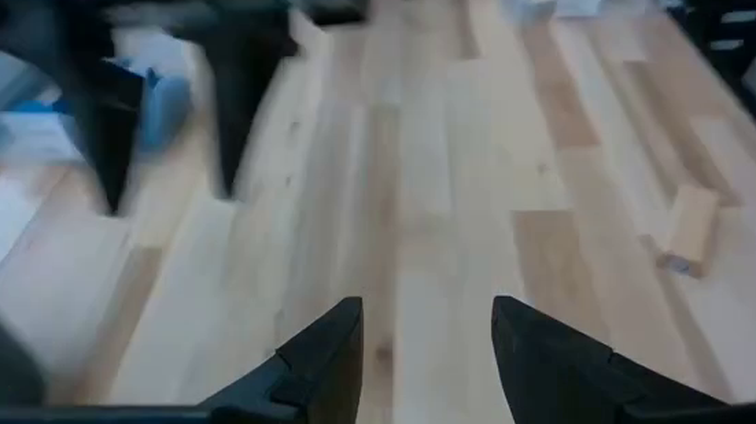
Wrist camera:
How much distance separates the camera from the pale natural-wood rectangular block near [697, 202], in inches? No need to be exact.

Roughly 13 in.

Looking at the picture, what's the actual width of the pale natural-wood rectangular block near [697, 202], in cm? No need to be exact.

About 3 cm across.

